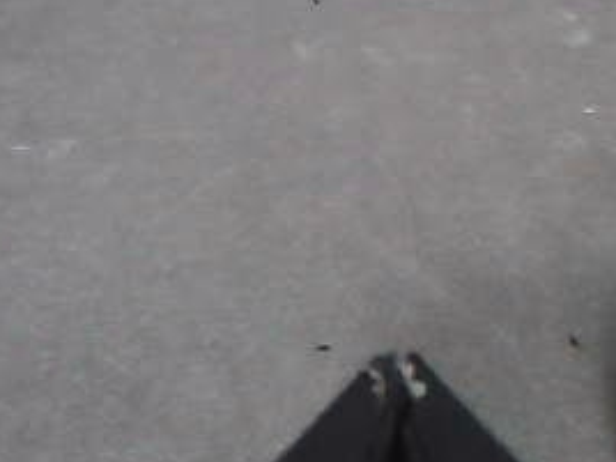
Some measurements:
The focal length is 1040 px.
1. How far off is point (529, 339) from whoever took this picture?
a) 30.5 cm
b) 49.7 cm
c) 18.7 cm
a
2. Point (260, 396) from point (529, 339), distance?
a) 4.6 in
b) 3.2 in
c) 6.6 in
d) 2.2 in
b
